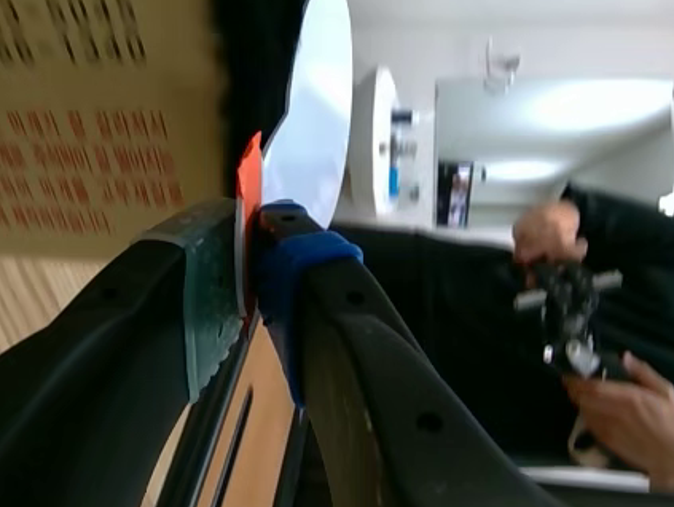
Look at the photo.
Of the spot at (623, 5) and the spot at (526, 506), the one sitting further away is the spot at (623, 5).
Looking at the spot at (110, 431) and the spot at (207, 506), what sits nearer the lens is the spot at (110, 431).
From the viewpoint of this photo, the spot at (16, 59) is 0.127 m away.
